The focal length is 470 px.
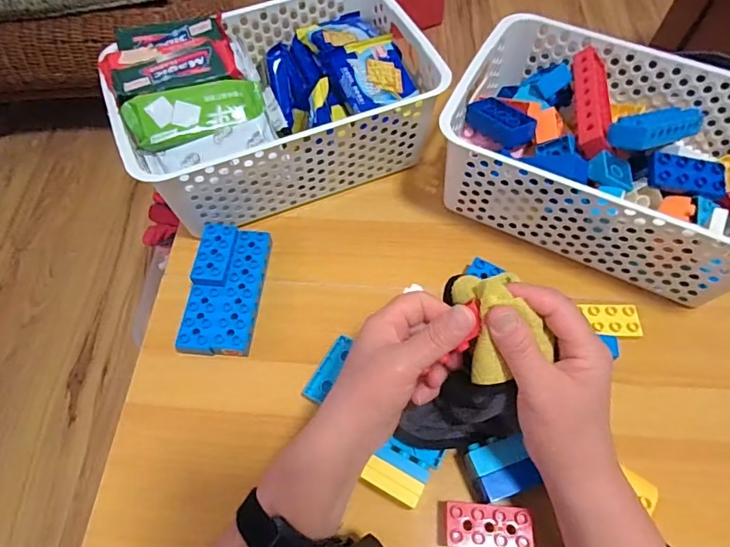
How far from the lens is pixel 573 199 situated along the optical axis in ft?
1.339

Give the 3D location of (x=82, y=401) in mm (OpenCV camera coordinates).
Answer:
(-550, 251, 898)

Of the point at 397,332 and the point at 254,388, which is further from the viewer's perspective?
the point at 254,388

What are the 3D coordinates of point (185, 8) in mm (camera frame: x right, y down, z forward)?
(-404, -593, 1065)

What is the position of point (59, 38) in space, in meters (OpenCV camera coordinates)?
(-0.687, -0.527, 1.060)

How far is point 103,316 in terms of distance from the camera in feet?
3.285

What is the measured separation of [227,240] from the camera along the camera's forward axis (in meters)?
0.466

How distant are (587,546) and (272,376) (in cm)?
27.2

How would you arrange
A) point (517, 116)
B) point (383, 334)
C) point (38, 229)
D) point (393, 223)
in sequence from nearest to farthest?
point (383, 334)
point (517, 116)
point (393, 223)
point (38, 229)

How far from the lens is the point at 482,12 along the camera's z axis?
165.3 cm

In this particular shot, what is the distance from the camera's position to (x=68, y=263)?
1083 millimetres

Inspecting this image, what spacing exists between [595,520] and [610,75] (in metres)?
0.437

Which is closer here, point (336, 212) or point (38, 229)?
point (336, 212)

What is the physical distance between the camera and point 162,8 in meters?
1.065

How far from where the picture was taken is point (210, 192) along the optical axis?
0.438 m

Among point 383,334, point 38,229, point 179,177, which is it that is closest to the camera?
point 383,334

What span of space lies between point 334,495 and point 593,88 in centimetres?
42.1

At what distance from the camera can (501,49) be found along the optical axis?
0.517m

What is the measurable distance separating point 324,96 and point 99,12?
865 millimetres

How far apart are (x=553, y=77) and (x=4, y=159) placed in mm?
1427

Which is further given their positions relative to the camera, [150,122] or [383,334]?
[150,122]

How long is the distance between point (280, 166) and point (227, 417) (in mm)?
236

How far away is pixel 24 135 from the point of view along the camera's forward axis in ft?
4.552
